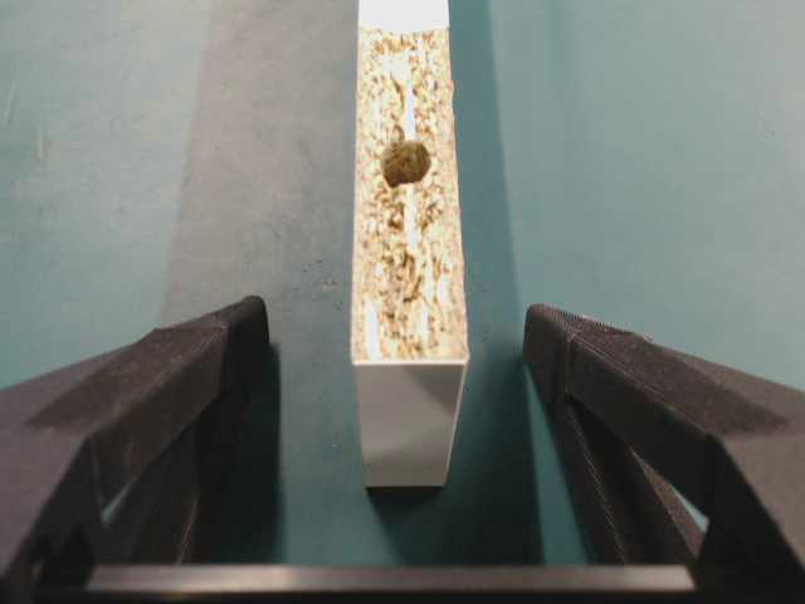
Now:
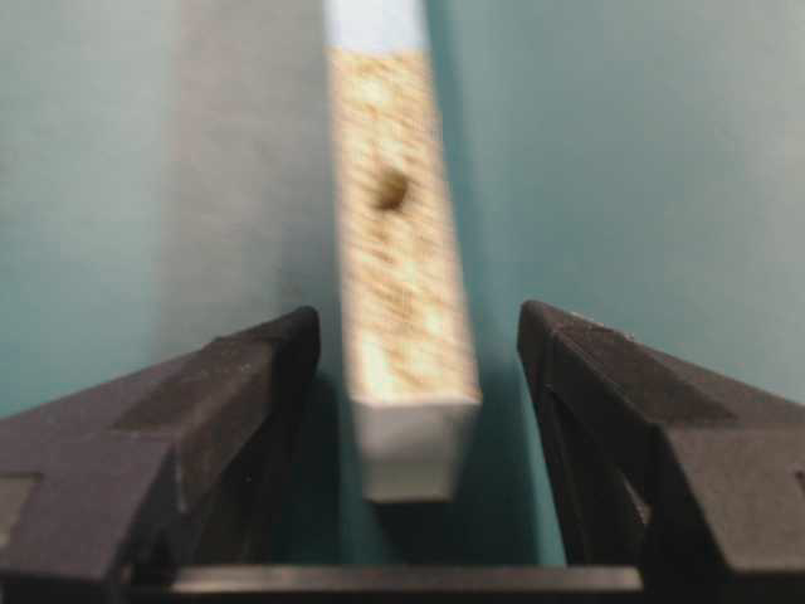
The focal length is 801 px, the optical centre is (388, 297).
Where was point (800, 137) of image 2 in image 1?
out of view
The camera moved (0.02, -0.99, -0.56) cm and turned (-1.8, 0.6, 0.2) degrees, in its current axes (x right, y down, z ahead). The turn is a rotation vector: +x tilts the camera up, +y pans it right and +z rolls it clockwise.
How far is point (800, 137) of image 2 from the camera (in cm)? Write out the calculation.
In image 1: out of view, so can't triangulate
Depth: about 22.2 cm
